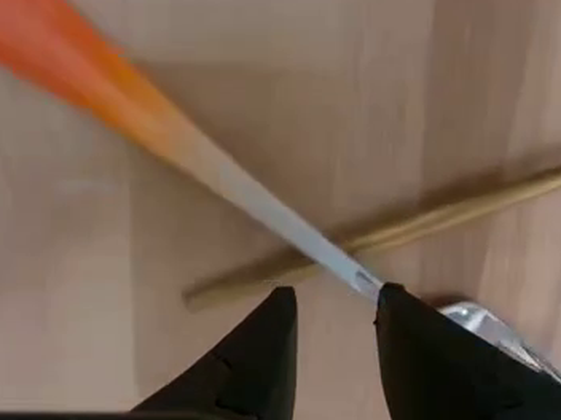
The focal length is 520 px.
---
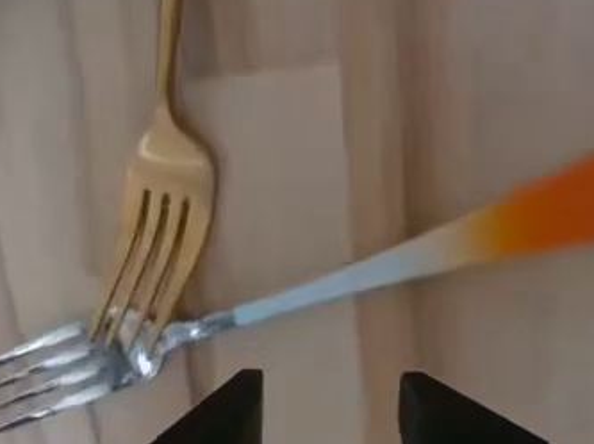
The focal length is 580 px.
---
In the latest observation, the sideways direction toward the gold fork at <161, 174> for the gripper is left.
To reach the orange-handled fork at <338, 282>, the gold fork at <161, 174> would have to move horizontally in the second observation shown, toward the right.
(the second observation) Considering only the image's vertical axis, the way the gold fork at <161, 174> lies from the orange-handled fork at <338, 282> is up.
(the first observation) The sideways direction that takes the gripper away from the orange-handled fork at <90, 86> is right.
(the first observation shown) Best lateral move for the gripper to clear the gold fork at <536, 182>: left.
